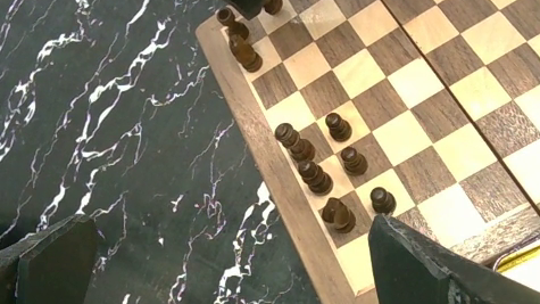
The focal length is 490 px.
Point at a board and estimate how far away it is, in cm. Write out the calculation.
Pixel: (343, 63)
Edge pixels: (263, 178), (440, 82)
Size in the image = √((440 − 263)² + (178 − 82)²) = 201 px
True size ≈ 14.2 cm
Depth = focal length × true size ÷ size in the image = 490 × 14.2 ÷ 201 = 34.6 cm
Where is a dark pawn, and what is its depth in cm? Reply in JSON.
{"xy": [340, 129], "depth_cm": 34.1}
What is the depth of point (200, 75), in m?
0.45
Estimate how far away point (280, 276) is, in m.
0.37
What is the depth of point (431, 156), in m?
0.33
